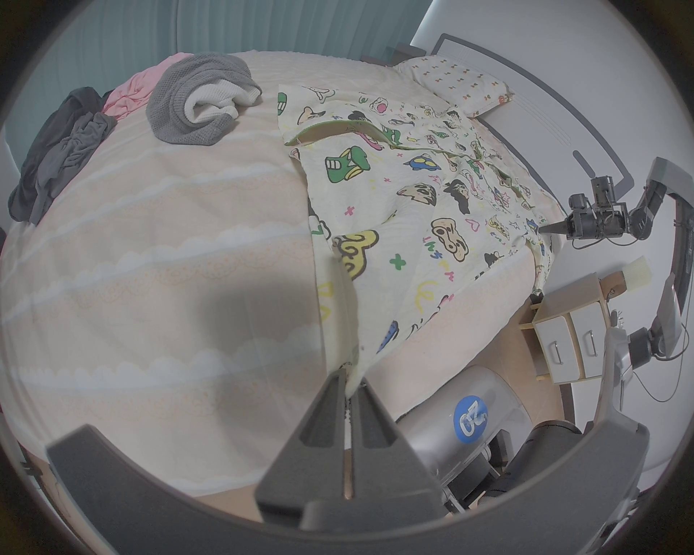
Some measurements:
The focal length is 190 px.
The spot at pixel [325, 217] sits 133 millimeters from the camera.
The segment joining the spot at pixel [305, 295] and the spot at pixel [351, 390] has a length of 61 millimeters.
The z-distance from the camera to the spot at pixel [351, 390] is 73 millimeters.
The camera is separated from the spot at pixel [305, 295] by 112 millimeters.
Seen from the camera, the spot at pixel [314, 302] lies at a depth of 112 millimeters.
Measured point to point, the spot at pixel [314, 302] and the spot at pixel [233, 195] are 110 millimeters apart.
